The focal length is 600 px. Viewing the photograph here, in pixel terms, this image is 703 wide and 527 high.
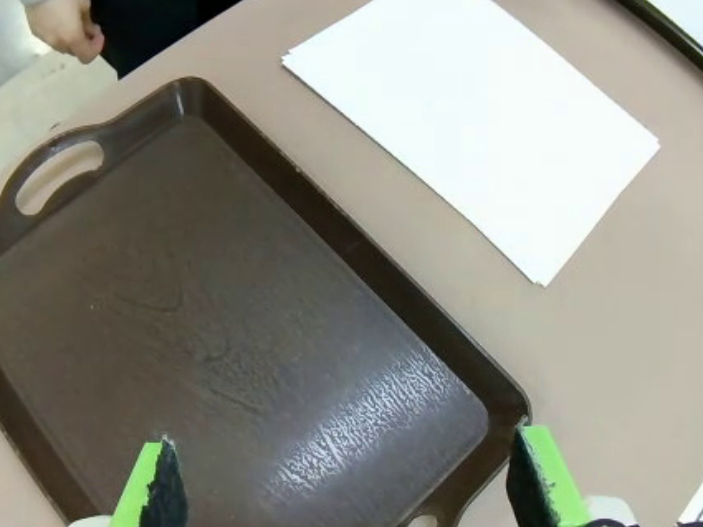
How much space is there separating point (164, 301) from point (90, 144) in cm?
14.9

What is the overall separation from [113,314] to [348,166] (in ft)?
0.713

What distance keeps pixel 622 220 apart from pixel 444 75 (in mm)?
206

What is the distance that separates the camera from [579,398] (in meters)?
0.422

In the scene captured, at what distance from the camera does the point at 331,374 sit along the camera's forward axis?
411mm

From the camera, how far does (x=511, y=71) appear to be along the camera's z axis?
0.535 m

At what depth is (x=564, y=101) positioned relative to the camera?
52.7 centimetres

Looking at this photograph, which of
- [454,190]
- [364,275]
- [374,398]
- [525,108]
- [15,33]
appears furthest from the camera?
[15,33]

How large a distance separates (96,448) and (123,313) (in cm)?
10.0

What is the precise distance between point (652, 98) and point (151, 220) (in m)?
0.493

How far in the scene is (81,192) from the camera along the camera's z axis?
44.6cm

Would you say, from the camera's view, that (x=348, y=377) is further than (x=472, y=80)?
No

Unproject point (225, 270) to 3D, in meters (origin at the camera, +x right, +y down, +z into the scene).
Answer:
(-0.092, 0.005, 0.432)

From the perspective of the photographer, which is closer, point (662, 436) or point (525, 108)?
point (662, 436)

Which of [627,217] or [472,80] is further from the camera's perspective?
[472,80]

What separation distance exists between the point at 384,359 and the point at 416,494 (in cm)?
9.8

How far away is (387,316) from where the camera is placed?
0.430 meters

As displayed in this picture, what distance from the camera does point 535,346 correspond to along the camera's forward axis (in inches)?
17.15

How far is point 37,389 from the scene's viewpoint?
0.385 m

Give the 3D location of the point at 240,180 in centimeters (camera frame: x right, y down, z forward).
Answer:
(-8.7, -6.5, 46.1)

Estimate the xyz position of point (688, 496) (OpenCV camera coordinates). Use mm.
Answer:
(270, 184, 398)

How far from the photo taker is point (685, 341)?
0.448 metres

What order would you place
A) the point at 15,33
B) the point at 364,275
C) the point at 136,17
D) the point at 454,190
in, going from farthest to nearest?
the point at 15,33 > the point at 136,17 > the point at 454,190 > the point at 364,275
